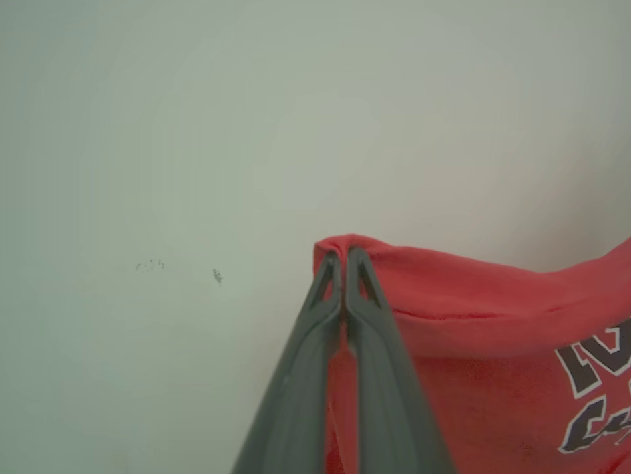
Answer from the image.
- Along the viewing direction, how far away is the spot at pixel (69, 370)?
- Somewhere near 18.1 centimeters.
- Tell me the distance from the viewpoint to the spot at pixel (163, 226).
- Roughly 18.9 centimeters from the viewpoint.
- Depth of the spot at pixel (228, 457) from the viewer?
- Close to 23.8 centimeters.
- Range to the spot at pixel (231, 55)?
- Maybe 18.9 centimeters.
